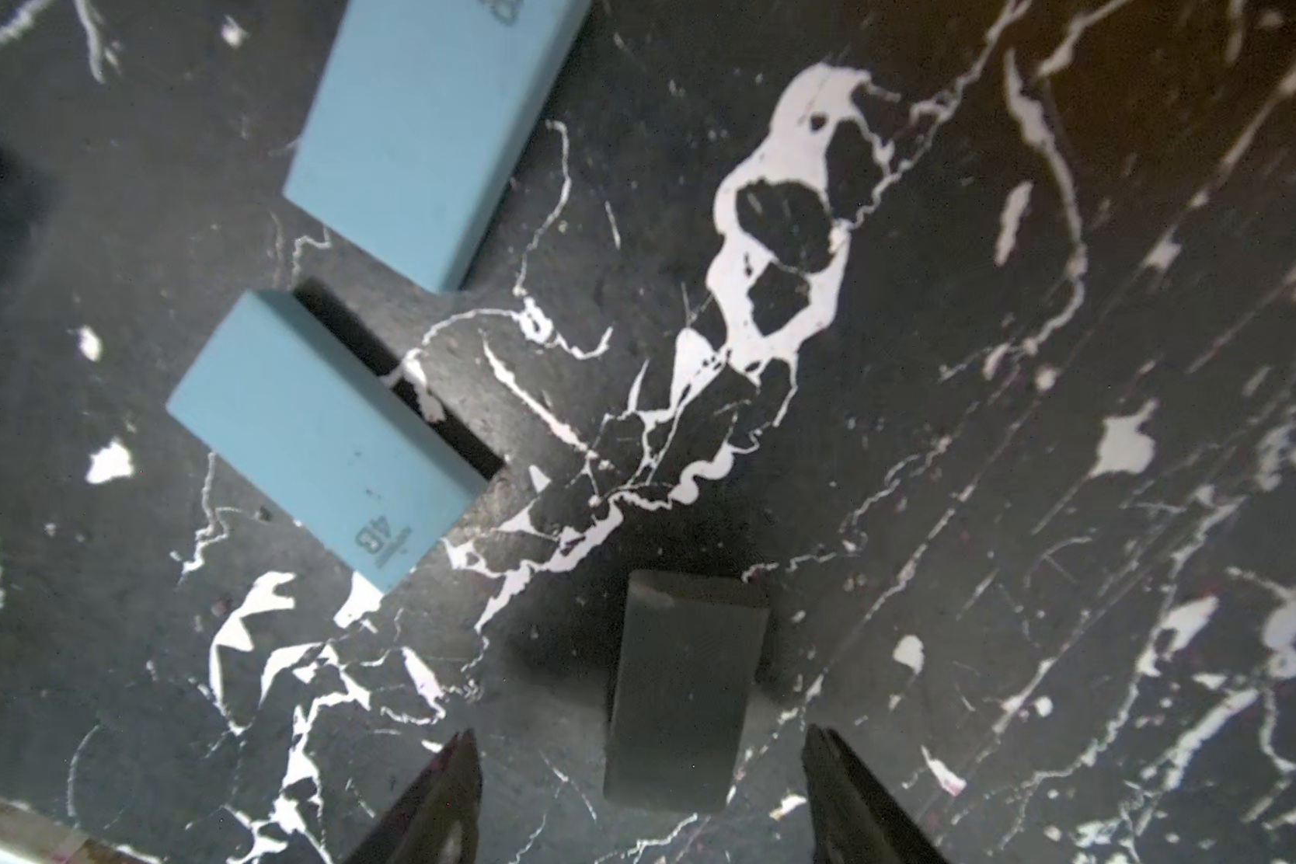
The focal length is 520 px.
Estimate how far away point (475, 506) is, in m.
0.097
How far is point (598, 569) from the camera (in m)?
0.100
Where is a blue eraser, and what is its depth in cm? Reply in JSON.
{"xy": [444, 63], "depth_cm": 6.9}
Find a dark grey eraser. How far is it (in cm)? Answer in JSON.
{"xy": [693, 620], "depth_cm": 9.2}
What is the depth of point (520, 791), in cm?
11.4
